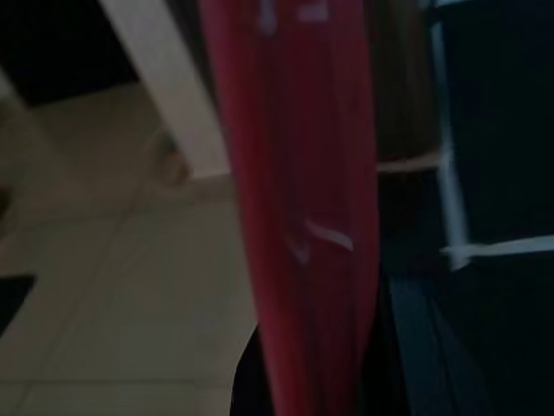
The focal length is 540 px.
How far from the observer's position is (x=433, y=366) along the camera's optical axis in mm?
74

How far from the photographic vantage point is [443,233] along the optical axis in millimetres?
1059

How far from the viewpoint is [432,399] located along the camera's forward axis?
71 millimetres

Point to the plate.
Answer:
[292,176]

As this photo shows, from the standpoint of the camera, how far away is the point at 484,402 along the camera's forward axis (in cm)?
7.3

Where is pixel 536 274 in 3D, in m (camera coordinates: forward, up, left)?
(0.924, -0.113, -0.440)

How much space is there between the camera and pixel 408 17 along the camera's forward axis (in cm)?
102.9

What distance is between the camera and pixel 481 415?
0.07 meters

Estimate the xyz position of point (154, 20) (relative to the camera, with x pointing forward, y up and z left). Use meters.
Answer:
(1.130, 0.395, 0.258)

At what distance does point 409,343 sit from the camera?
76 millimetres

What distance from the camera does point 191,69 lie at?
119.9cm
